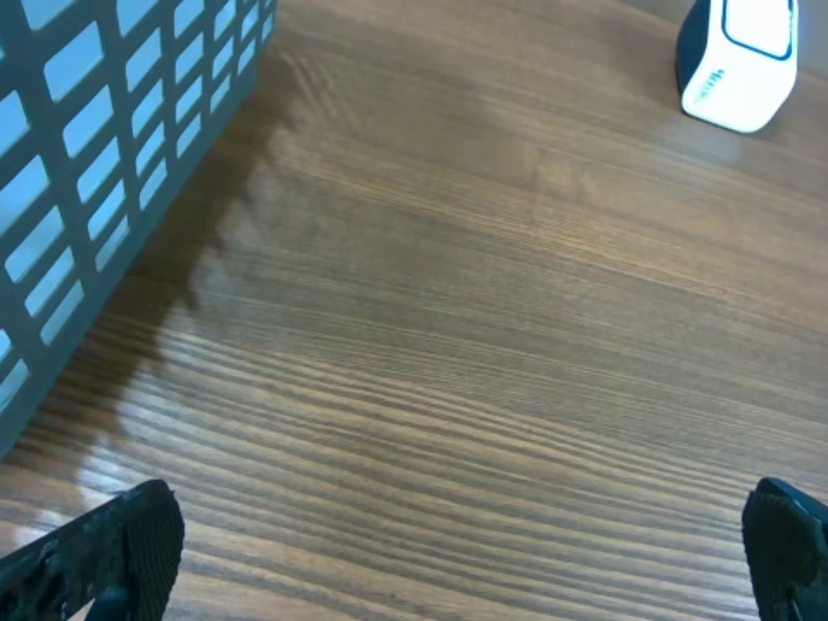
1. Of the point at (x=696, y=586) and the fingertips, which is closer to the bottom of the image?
The point at (x=696, y=586)
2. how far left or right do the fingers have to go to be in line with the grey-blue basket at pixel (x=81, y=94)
Left: 12.0 centimeters
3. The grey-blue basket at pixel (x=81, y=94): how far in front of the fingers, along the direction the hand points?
~11.3 centimeters
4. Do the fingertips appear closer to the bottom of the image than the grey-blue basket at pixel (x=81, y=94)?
Yes
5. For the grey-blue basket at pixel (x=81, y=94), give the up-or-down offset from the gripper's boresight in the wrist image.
Up: 5.7 centimeters
